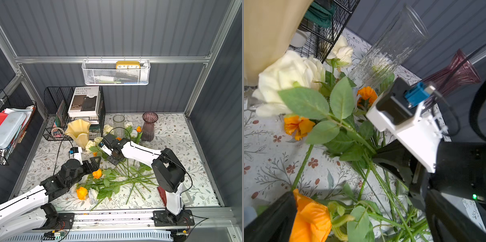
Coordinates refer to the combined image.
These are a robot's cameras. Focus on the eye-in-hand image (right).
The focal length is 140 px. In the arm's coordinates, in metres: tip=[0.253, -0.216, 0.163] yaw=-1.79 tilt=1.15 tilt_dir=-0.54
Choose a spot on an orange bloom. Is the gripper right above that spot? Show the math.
Orange bloom: at (312, 219)
Spot straight below the gripper: (314, 204)
Error right in the image ≈ -0.001 m
Error up in the image ≈ -0.014 m
Image right, in the arm's axes = (cos(yaw), sin(yaw)) = (cos(-1.79), sin(-1.79)) = (-0.217, -0.976)
Image up, in the arm's axes = (-sin(yaw), cos(yaw)) = (0.976, -0.217)
Move = error right × image right + error up × image up = -0.001 × (-0.217, -0.976) + (-0.014) × (0.976, -0.217) = (-0.013, 0.004) m
Goal = tip + move = (0.253, -0.216) + (-0.013, 0.004) = (0.240, -0.212) m
Length of the move = √((-0.013)² + 0.004²) = 0.014 m
Lined up (within 0.02 m)? 0.014 < 0.02, so yes
